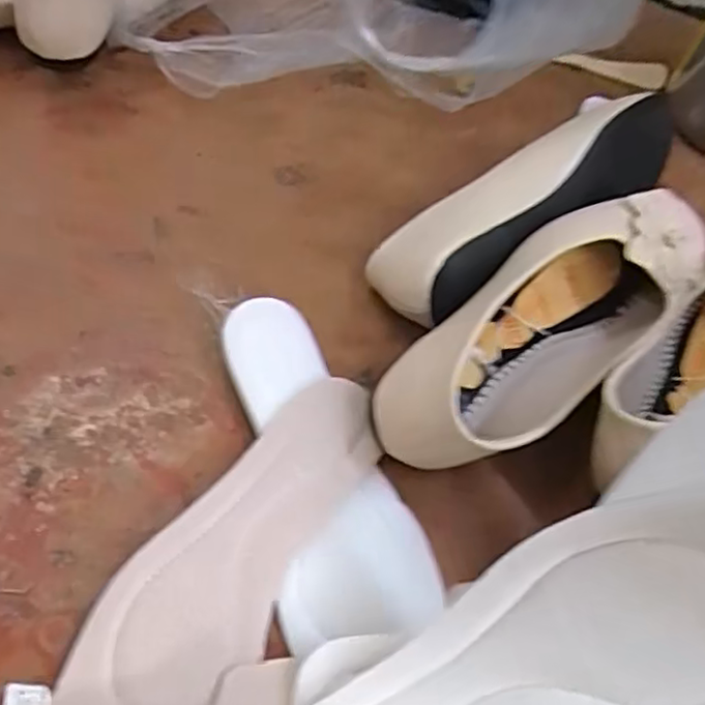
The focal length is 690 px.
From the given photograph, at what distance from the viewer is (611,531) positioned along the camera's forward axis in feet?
0.83

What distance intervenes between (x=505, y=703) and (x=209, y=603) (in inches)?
5.33

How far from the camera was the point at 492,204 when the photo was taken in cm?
44.0

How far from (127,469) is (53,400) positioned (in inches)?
2.44

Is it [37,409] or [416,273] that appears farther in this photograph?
[416,273]

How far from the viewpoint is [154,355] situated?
1.320 feet

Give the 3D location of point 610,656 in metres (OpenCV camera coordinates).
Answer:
(0.090, 0.108, 0.257)

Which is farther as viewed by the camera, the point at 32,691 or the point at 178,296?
the point at 178,296

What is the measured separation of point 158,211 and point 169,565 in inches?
10.04

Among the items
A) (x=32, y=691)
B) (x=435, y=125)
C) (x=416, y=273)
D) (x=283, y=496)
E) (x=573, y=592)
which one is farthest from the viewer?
(x=435, y=125)

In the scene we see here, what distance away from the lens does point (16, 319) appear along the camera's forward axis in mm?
402

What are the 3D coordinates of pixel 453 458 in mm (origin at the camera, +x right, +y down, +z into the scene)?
(49, 54, 360)

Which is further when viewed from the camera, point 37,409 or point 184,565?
point 37,409

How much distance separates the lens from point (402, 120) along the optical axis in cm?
54.7

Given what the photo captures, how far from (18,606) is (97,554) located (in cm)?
4.3

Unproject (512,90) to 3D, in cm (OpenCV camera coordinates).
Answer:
(11.8, -19.9, 54.8)

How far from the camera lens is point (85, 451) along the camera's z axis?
0.36 meters

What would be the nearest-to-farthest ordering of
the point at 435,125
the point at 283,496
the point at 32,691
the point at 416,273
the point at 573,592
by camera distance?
the point at 573,592
the point at 32,691
the point at 283,496
the point at 416,273
the point at 435,125

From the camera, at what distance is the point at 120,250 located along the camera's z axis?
1.453ft

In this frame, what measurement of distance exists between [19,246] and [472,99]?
1.148 feet

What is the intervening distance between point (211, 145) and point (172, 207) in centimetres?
7.0

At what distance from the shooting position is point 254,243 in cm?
47.0

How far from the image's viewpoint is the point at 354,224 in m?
0.49
